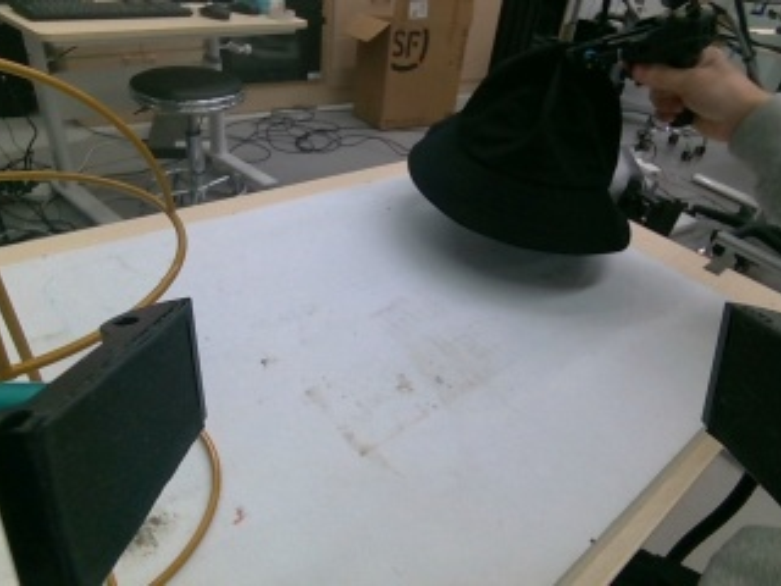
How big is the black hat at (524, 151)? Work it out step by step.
Physical size ≈ 24.1 cm
Opposite edges: (408, 159), (617, 146)
Size in pixels = √((617 − 408)² + (159 − 146)²) = 209 px
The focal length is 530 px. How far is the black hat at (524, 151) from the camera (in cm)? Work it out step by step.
Distance from the camera = focal length × physical size ÷ size in pixels = 530 × 24.1 ÷ 209 = 61.1 cm
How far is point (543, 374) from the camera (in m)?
0.469
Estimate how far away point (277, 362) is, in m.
0.441
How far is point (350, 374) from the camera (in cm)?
44.0
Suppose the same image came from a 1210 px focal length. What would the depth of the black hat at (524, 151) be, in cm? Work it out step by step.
Distance from the camera = focal length × physical size ÷ size in pixels = 1210 × 24.1 ÷ 209 = 139.5 cm
